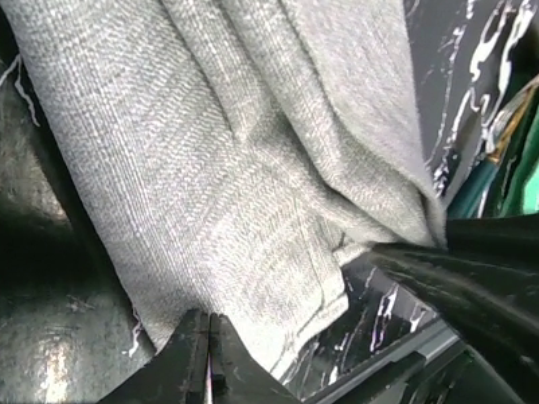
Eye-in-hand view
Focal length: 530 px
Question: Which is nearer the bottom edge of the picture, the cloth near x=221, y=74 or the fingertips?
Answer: the fingertips

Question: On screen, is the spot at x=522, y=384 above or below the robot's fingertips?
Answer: below

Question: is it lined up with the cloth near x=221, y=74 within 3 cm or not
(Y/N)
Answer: N

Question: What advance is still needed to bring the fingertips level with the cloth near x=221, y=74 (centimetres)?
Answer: 2.7

